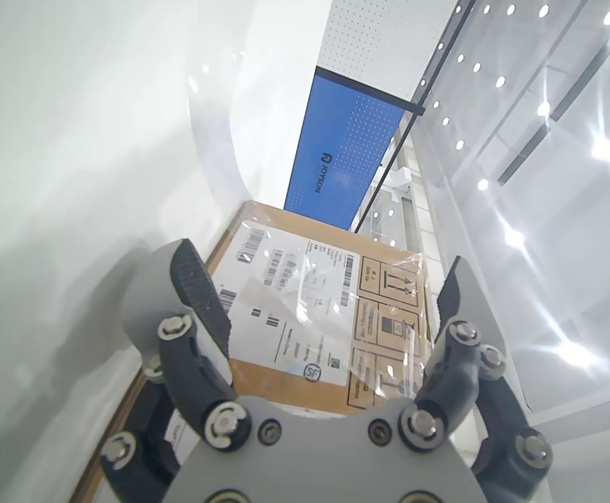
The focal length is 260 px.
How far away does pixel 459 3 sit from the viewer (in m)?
1.352

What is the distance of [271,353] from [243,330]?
23 mm

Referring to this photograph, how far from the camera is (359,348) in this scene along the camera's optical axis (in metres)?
0.167

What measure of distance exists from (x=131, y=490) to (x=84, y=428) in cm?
5.9

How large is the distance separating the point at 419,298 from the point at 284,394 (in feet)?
0.413

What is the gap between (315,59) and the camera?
32.4cm

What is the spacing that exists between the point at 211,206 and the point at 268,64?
0.349ft

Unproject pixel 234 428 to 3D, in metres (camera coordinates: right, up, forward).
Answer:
(-0.017, -0.042, 0.063)

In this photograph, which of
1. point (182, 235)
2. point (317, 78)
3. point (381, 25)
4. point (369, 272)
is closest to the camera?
point (182, 235)

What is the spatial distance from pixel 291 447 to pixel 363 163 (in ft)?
7.464

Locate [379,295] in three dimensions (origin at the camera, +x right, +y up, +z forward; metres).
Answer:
(0.057, -0.033, 0.195)

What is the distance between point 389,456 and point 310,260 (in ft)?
0.497

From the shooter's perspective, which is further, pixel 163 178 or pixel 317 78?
pixel 317 78

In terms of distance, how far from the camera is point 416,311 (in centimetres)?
19.3

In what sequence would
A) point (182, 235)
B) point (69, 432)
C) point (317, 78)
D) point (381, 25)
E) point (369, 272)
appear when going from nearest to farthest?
point (69, 432)
point (182, 235)
point (369, 272)
point (381, 25)
point (317, 78)

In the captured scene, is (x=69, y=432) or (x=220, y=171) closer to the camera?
(x=69, y=432)

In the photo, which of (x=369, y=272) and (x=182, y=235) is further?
(x=369, y=272)

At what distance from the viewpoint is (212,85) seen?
0.127 m

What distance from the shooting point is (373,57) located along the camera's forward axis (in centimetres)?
164.8

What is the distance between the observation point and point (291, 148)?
1.251 feet

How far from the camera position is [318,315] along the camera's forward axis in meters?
0.177

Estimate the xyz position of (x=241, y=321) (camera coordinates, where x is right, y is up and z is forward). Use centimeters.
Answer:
(-3.9, -4.3, 16.7)

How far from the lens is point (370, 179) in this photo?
2.206 metres
